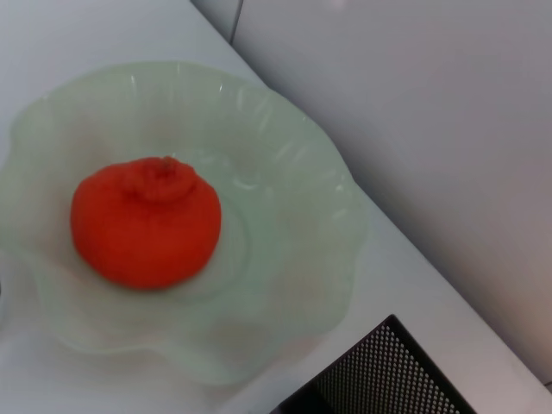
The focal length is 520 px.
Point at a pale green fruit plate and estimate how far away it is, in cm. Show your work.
Location: (274, 285)
Opposite edges: (145, 348), (218, 70)
Span in the image = sqrt((218 - 145)**2 + (348 - 70)**2) = 287 px
True span ~ 18.9 cm
Depth = focal length * true span / span in the image = 520 * 18.9 / 287 = 34.2 cm
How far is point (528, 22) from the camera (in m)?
0.286
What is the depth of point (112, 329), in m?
0.302
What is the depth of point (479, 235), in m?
0.374
